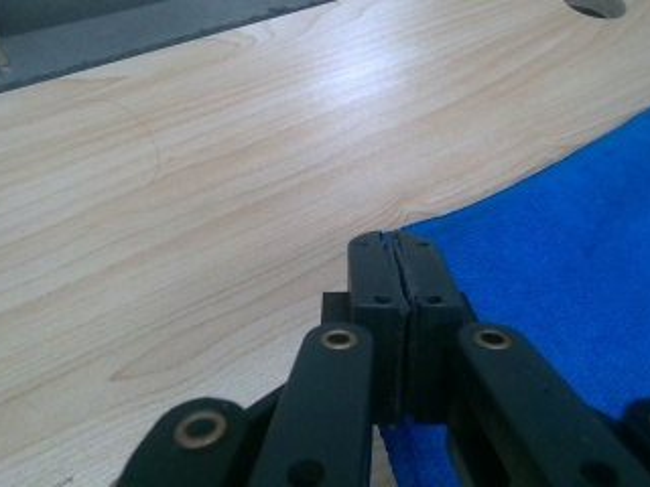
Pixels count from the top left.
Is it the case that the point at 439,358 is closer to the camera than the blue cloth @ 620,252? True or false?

true

